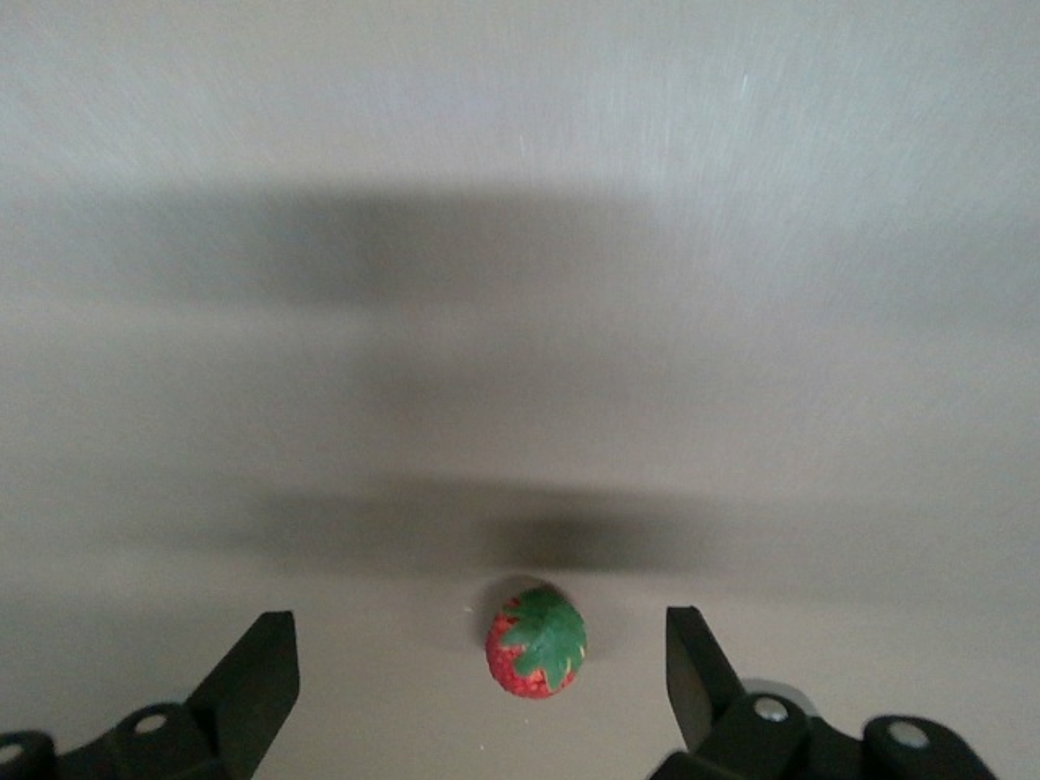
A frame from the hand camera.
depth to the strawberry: 187 mm.
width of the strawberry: 32 mm.
